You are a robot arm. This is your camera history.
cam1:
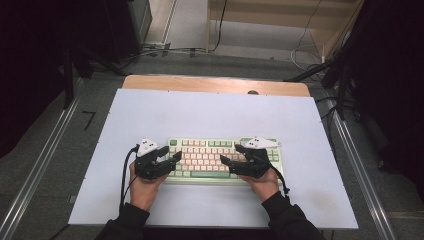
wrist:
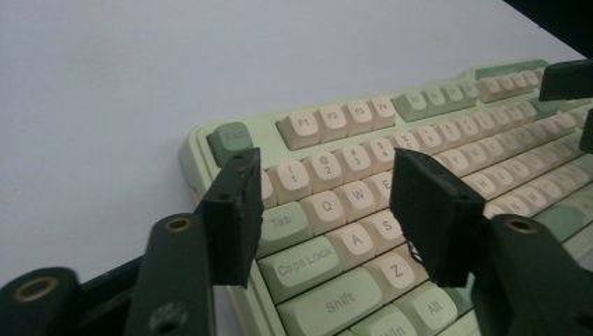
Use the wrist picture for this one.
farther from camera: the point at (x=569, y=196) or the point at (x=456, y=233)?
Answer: point at (x=569, y=196)
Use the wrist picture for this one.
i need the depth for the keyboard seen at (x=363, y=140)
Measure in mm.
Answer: 174
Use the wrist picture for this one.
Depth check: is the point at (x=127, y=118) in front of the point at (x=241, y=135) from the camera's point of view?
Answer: No.
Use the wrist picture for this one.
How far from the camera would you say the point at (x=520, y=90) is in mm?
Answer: 248
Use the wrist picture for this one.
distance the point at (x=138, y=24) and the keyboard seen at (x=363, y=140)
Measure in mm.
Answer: 202
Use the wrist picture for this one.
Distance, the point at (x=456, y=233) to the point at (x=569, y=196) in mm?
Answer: 186
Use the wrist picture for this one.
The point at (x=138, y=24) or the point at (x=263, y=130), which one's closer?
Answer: point at (x=263, y=130)
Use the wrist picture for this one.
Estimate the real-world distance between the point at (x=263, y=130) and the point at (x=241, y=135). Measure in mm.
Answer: 20
